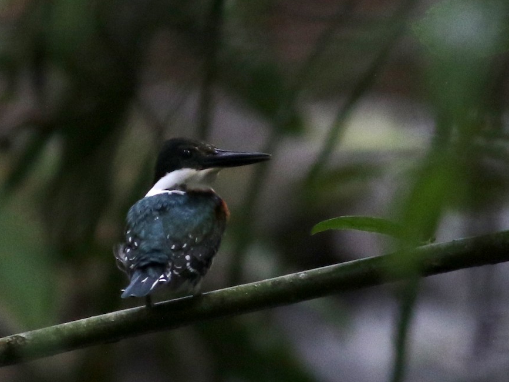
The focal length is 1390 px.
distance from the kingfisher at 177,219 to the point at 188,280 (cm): 6
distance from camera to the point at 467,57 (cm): 50
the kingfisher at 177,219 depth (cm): 87
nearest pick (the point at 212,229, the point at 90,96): point at 212,229
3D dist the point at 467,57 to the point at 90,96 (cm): 65
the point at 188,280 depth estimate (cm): 82
